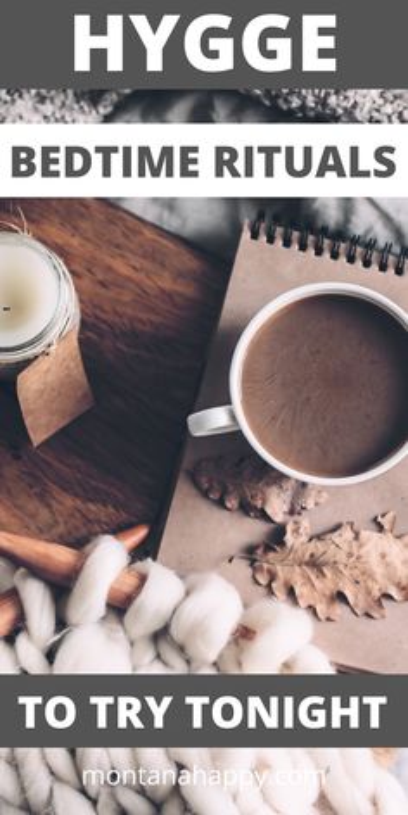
[INFO] the mug handle at (213, 422) camera range: 0.857 meters
[INFO] the paper tag on jar at (54, 389) camera range: 0.900 meters
[INFO] the surface at (166, 201) camera range: 0.954 meters
